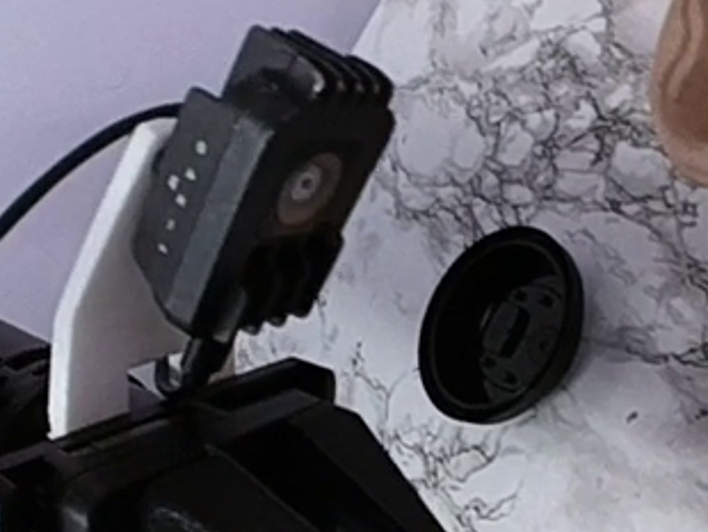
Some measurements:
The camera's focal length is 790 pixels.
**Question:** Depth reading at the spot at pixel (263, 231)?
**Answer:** Somewhere near 13.6 cm.

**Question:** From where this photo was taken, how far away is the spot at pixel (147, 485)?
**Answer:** The depth is 13.6 cm.

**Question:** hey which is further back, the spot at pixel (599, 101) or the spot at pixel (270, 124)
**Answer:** The spot at pixel (599, 101), by depth.

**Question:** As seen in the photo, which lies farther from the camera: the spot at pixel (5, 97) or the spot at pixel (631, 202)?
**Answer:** That's the spot at pixel (5, 97).

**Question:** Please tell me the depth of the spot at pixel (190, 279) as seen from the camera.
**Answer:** I'd say 13.5 cm.

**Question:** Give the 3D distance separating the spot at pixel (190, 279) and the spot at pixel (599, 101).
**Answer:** approx 29.1 cm

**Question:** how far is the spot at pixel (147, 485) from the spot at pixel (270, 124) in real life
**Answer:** ~6.7 cm

